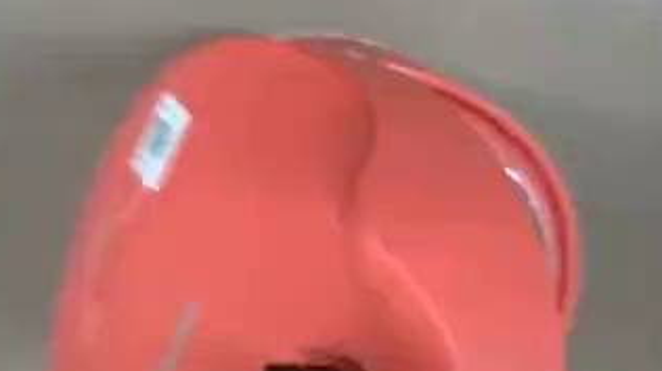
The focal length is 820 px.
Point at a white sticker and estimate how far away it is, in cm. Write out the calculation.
Location: (168, 122)
Endpoints: (142, 180), (178, 102)
Apparent size = sqrt((178 - 142)^2 + (180 - 102)^2) = 86 px
Actual size: about 1.7 cm
Distance = focal length * actual size / apparent size = 820 * 1.7 / 86 = 16.2 cm
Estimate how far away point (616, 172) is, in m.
0.486
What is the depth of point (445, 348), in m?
0.149
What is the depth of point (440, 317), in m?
0.150
